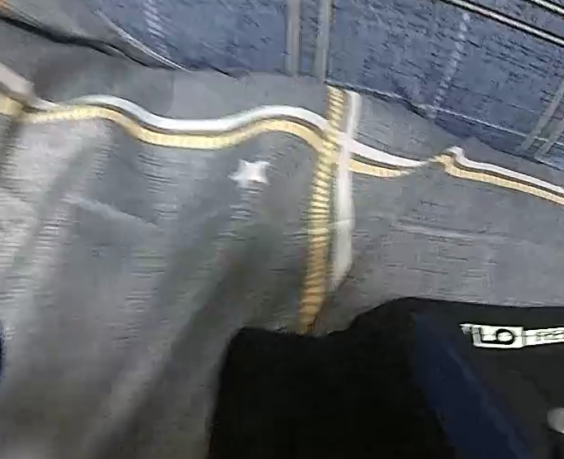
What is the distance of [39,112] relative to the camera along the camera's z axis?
0.591 feet

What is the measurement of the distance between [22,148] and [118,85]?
5.3 centimetres

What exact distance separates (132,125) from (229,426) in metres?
0.122

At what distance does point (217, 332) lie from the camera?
14.9 centimetres

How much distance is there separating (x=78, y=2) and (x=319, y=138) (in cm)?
13.2

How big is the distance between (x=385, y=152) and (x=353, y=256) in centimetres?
5.8

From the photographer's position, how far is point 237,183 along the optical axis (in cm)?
18.0

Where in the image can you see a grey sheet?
(66, 222)

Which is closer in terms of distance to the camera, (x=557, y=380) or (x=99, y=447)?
(x=99, y=447)

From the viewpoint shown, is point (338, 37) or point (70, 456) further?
point (338, 37)

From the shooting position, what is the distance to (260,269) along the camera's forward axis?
16.3cm

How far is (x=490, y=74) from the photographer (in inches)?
9.53

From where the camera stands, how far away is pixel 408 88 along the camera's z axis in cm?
25.3

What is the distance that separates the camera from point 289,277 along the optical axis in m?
0.164

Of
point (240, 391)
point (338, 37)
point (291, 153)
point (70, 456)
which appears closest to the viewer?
point (70, 456)

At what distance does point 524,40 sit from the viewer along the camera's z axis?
22.4cm

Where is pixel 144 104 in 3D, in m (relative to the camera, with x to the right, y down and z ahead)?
(-0.057, -0.052, 0.203)

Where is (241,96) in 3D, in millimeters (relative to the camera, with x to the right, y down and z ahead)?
(-17, -56, 210)
